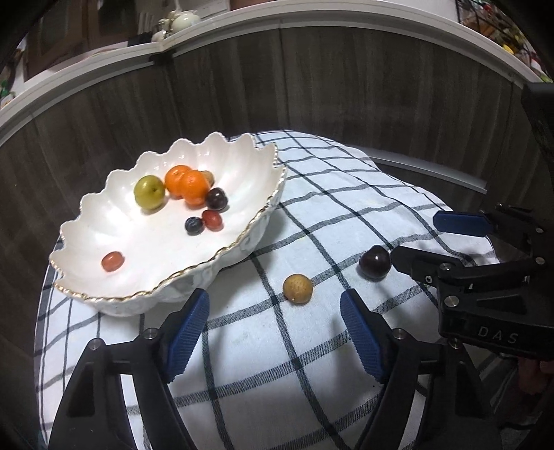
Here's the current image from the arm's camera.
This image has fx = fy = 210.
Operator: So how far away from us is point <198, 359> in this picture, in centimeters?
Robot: 13.2
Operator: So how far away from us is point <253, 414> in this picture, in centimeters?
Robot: 10.1
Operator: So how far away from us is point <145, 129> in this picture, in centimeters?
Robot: 48.5
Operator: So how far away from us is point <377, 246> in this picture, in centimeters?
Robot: 16.4
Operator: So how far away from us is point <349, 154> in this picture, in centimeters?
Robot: 32.6
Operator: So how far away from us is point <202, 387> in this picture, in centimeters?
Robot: 11.5
